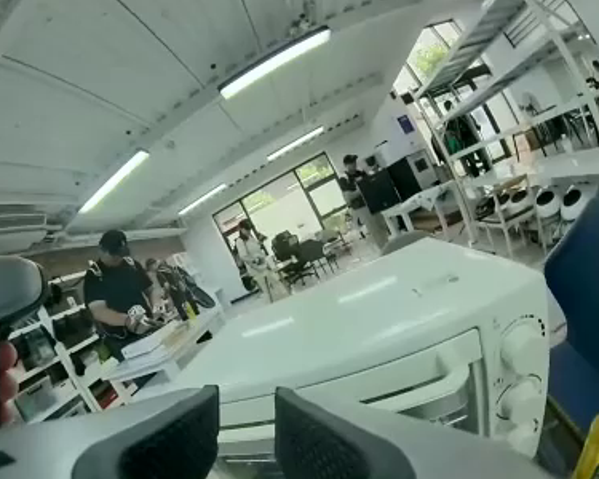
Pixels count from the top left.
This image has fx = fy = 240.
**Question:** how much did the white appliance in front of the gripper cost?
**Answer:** can't tell from the photo

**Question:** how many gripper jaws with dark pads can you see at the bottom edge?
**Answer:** two

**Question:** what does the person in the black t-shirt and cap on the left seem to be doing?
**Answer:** they seem to be working with something in their hands at a white table.

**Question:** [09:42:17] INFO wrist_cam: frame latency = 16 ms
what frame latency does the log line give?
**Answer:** the log gives a frame latency of 16 ms.

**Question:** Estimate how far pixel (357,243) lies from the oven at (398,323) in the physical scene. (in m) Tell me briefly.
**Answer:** The distance is about 4.83 m.

